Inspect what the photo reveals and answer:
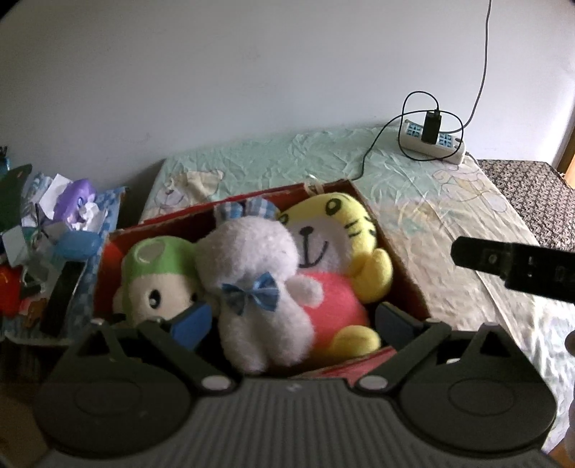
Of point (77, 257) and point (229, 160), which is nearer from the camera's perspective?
point (77, 257)

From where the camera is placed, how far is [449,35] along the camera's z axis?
43.5cm

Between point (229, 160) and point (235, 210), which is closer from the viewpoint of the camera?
point (235, 210)

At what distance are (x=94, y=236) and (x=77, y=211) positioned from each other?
0.377ft

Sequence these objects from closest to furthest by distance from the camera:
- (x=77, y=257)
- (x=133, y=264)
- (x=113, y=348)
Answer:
1. (x=113, y=348)
2. (x=133, y=264)
3. (x=77, y=257)

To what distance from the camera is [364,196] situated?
1.482ft

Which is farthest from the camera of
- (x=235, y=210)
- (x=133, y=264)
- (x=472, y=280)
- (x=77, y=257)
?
(x=77, y=257)

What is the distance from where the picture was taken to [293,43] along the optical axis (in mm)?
452

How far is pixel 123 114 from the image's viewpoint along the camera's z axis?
0.482 metres

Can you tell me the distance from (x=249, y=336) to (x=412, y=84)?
2.201 ft

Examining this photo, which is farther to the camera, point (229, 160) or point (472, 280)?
point (229, 160)

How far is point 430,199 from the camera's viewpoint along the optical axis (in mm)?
441

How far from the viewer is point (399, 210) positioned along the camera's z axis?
42.5 cm

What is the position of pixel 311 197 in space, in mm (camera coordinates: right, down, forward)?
(16, -44, 281)

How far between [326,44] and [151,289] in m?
0.565

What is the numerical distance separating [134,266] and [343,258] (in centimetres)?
16.3

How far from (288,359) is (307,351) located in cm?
1.4

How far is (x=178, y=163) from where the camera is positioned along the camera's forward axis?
560 mm

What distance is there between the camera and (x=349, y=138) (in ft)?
1.918

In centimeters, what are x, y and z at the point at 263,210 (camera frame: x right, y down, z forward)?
(-3.1, -2.7, 25.0)

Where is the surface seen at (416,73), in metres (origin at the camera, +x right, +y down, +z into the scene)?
(0.298, -0.410, 0.522)

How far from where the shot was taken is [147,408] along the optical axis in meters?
0.044

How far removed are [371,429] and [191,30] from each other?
0.619 m
